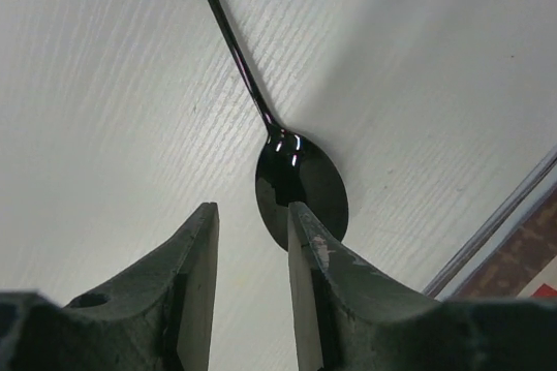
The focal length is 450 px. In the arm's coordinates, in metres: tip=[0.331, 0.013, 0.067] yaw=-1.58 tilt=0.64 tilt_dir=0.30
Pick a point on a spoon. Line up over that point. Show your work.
Spoon: at (298, 175)
Where the gripper would land: (278, 169)
Offset right in the image ≈ 0.009 m
Offset up in the image ≈ -0.002 m
Image right, in the arm's axes = (cos(yaw), sin(yaw)) = (cos(-1.58), sin(-1.58)) = (-0.009, -1.000)
Image up, in the arm's axes = (-sin(yaw), cos(yaw)) = (1.000, -0.009)
Move = offset right * image right + offset up * image up = 0.009 * (-0.009, -1.000) + (-0.002) * (1.000, -0.009) = (-0.002, -0.009) m
Target = tip + move = (0.331, 0.013) + (-0.002, -0.009) = (0.329, 0.004) m
Length of the move = sqrt((-0.002)^2 + (-0.009)^2) = 0.009 m
Lined up already (within 0.02 m)? 0.009 < 0.02, so yes
